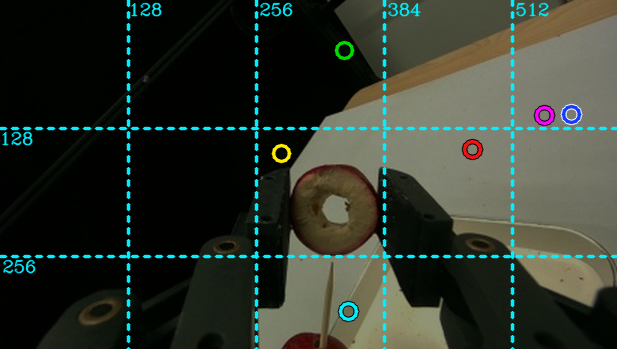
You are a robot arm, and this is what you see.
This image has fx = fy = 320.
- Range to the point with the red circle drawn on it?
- roughly 28.7 cm
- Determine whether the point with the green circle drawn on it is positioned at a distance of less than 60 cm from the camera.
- nope
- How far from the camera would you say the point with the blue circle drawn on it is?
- roughly 23.5 cm
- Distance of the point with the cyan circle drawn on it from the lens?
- roughly 24.6 cm
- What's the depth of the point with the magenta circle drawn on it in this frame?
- roughly 25.2 cm
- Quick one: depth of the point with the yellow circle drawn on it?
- roughly 127.3 cm
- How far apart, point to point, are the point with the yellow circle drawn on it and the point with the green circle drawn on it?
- roughly 48.6 cm
